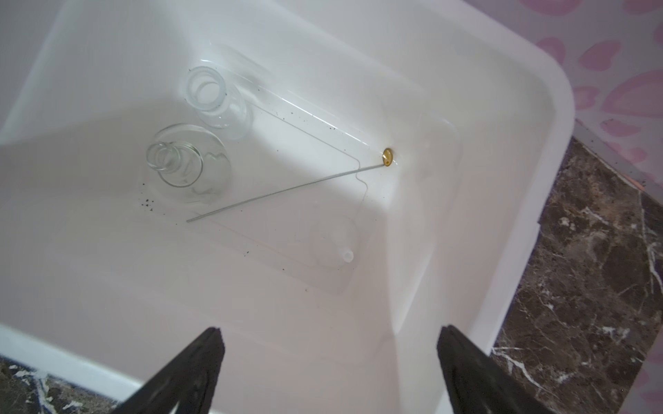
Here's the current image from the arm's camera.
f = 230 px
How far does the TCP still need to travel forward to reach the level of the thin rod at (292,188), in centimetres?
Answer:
19.8 centimetres
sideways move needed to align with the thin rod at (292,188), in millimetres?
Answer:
left: 40 millimetres
